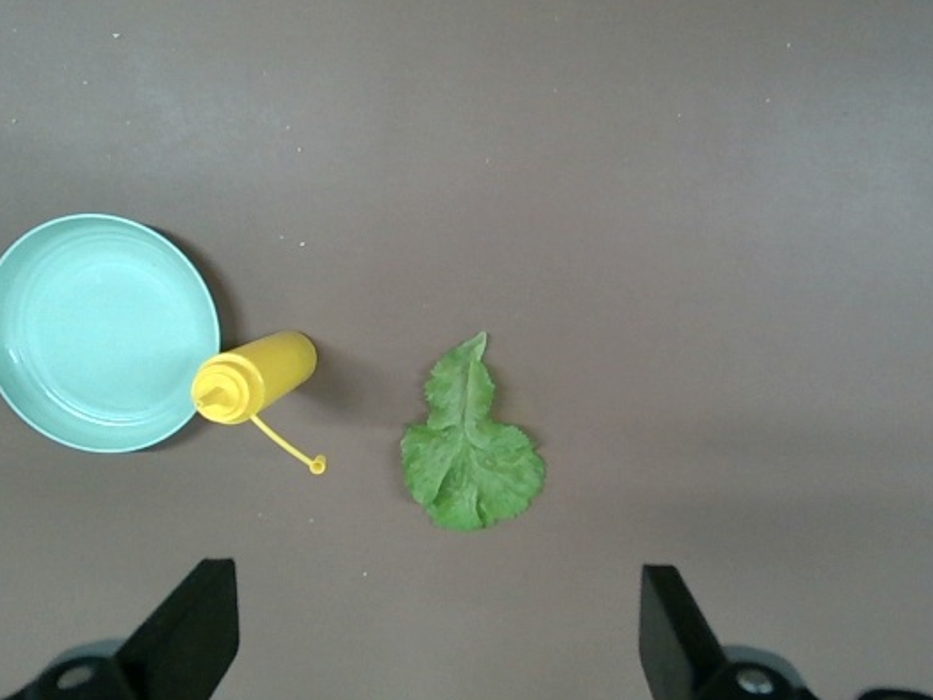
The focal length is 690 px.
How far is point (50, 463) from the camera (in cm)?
60.4
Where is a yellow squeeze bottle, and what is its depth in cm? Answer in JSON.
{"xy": [243, 380], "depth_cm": 44.0}
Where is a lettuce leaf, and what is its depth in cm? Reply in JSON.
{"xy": [472, 467], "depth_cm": 59.0}
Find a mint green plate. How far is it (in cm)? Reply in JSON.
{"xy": [100, 330], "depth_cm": 58.1}
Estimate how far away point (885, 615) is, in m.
0.613
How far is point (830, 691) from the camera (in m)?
0.623
